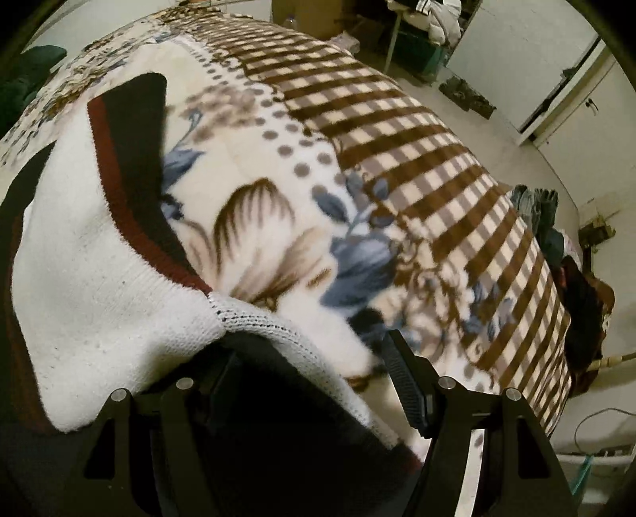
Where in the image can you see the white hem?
[254, 322]

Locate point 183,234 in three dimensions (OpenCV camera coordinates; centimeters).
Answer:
(-7.9, -2.1, 13.1)

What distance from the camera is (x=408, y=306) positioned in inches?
5.53

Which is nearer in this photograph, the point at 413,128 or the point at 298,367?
the point at 298,367

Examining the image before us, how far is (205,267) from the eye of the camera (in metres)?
0.128

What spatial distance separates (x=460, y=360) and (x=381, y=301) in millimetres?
72

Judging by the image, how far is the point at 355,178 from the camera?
0.526ft

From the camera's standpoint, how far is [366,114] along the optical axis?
0.612 ft

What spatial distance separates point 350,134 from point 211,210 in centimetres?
12.1

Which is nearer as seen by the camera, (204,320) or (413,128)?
(204,320)

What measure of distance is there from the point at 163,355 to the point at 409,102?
30.2cm

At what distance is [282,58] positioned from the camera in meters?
0.204

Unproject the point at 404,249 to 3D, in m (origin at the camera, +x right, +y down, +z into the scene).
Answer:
(0.056, -0.013, 0.151)

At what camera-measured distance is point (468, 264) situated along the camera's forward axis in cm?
15.7

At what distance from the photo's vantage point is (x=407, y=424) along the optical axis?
11.8 cm

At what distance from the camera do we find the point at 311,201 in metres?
0.149

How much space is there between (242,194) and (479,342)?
18.8 centimetres

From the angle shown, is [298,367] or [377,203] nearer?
[298,367]
